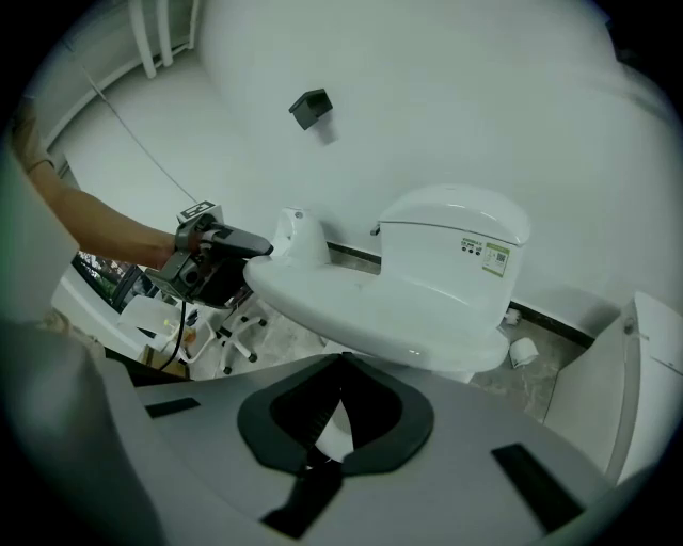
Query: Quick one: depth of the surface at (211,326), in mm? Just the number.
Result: 843
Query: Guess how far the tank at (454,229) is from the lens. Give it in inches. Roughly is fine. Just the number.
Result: 12
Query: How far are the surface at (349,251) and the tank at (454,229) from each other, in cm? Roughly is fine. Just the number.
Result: 111
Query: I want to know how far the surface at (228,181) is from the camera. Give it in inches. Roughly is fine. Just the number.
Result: 47
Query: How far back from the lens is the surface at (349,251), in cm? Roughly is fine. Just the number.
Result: 140
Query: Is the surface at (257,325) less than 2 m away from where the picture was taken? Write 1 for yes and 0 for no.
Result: 1
